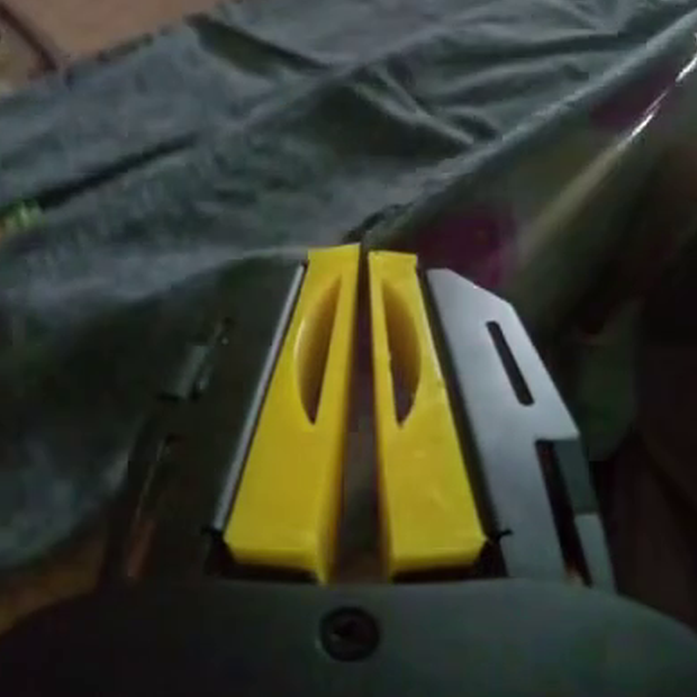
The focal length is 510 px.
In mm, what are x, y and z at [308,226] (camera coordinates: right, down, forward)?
(-27, -81, 336)

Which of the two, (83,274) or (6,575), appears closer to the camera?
(6,575)

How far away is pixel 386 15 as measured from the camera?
54.6 cm

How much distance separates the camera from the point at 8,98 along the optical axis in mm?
416

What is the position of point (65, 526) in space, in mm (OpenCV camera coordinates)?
(-134, 90, 221)

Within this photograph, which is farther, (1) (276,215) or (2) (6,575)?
(1) (276,215)

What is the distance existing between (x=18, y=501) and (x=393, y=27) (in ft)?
1.93

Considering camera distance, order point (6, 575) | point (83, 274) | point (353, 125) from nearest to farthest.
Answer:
point (6, 575) → point (83, 274) → point (353, 125)

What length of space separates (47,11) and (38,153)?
436 mm

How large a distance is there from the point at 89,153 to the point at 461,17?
49.0 cm

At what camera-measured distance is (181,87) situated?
44.1cm

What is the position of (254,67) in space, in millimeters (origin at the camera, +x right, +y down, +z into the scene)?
(-99, -282, 465)

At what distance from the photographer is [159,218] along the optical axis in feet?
1.12

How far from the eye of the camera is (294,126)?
0.40 m

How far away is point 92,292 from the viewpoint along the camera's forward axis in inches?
11.23

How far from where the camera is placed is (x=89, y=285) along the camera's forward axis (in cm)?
28.9

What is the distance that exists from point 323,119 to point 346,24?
21.7 centimetres

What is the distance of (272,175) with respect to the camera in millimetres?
368

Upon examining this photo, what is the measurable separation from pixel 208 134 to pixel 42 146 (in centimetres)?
14.9

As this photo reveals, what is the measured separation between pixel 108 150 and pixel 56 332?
19.5 cm

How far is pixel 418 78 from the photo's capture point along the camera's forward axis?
0.45 m

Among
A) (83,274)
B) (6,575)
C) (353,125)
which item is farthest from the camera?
(353,125)

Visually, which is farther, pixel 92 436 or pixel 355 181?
pixel 355 181
